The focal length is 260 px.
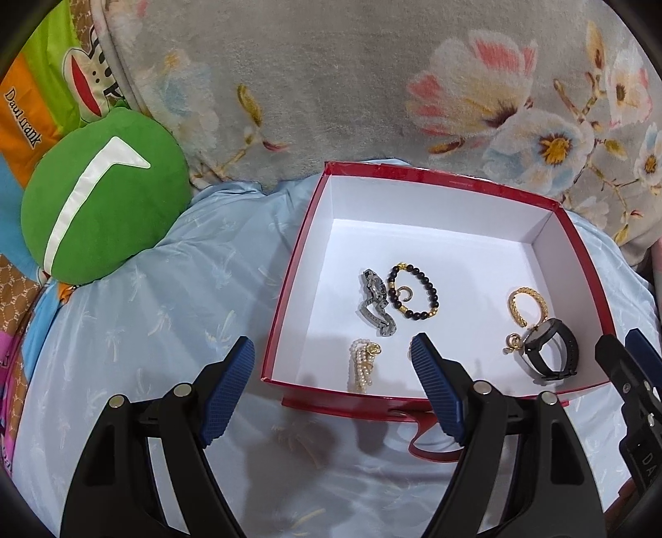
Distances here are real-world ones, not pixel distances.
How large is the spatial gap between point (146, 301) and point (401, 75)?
1.430 ft

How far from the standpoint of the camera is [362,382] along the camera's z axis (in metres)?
0.21

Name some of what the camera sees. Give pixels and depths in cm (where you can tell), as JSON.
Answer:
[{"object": "green round cushion", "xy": [103, 202]}, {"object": "small gold ring", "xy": [513, 343]}, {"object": "silver watch", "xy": [376, 302], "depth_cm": 25.8}, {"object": "black bead bracelet", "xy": [413, 291]}, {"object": "black watch", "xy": [548, 349]}, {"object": "grey floral blanket", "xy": [351, 82], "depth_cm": 25.9}]

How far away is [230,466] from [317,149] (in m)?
0.41

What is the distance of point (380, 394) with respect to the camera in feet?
0.68

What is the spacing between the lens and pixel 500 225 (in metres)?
0.29

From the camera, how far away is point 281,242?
1.030 ft

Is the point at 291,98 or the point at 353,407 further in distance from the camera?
the point at 291,98

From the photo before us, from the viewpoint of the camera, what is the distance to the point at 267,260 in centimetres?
29.9

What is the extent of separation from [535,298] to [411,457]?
24.7cm

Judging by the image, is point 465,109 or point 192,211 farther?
point 192,211

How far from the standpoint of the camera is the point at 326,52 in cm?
22.4

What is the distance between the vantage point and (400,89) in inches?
10.10

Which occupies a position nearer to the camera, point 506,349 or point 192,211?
point 506,349

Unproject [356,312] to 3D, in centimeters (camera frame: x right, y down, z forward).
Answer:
(2.6, 4.4, 25.8)

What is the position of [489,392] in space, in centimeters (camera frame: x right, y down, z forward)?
(5.2, 4.1, 6.5)

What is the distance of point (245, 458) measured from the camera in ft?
0.54

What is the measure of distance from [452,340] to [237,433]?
0.22 meters
